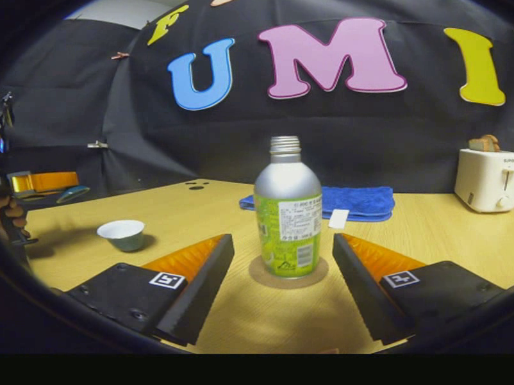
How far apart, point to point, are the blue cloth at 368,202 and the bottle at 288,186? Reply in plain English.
roughly 0.299 m
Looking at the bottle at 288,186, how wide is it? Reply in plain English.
Around 0.060 m across.
